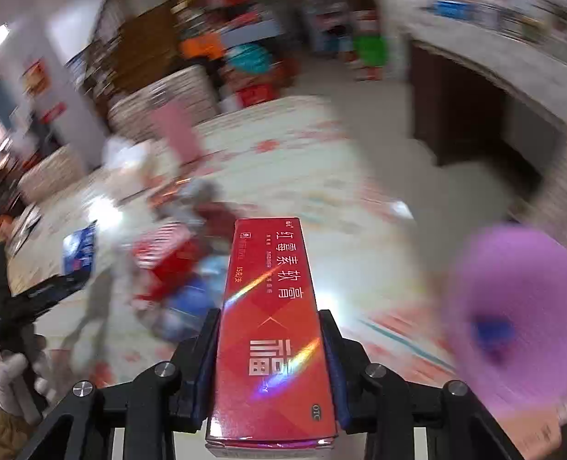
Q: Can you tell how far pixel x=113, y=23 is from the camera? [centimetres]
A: Along the camera's viewing axis, pixel x=113, y=23 is 290.7 cm out.
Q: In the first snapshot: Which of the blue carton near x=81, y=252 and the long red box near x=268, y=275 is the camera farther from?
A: Given the blue carton near x=81, y=252 and the long red box near x=268, y=275, the farther one from the lens is the blue carton.
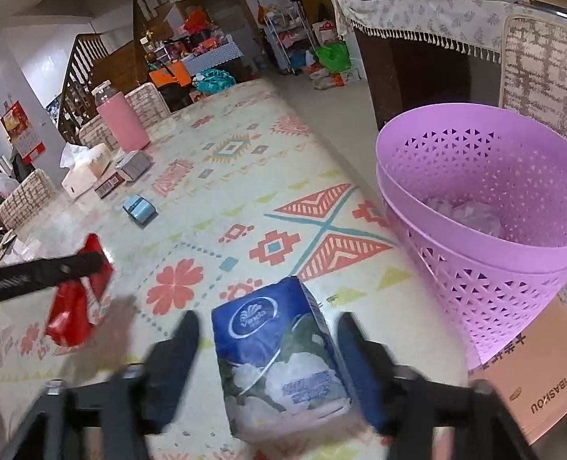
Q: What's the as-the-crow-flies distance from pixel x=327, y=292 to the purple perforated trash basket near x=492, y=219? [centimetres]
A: As the crow flies, pixel x=327, y=292 to the purple perforated trash basket near x=492, y=219 is 25.4 cm.
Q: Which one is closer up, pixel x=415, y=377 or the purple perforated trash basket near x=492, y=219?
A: Of pixel x=415, y=377 and the purple perforated trash basket near x=492, y=219, nearest the camera position is pixel x=415, y=377.
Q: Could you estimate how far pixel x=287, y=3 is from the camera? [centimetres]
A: The depth at pixel x=287, y=3 is 307.4 cm.
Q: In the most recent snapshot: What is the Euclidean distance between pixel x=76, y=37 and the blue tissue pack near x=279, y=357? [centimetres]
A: The real-world distance between pixel x=76, y=37 and the blue tissue pack near x=279, y=357 is approximately 554.5 cm.
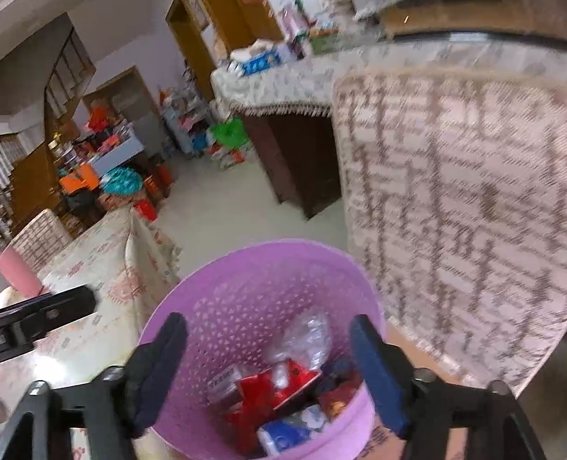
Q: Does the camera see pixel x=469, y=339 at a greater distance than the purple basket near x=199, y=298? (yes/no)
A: Yes.
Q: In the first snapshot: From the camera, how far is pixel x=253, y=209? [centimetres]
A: The depth of pixel x=253, y=209 is 41.1 cm.
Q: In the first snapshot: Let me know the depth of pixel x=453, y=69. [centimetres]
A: Seen from the camera, pixel x=453, y=69 lies at a depth of 102.0 cm.
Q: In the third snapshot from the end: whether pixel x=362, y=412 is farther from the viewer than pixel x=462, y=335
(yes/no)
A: No.
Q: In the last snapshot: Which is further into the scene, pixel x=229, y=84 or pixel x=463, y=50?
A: Between pixel x=229, y=84 and pixel x=463, y=50, the greater distance from the camera belongs to pixel x=229, y=84.
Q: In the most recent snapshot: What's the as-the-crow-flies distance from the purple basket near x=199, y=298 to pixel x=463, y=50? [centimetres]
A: The distance from the purple basket near x=199, y=298 to pixel x=463, y=50 is 62.8 cm.
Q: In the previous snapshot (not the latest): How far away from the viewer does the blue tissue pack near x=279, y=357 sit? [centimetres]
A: Along the camera's viewing axis, the blue tissue pack near x=279, y=357 is 9.9 cm out.
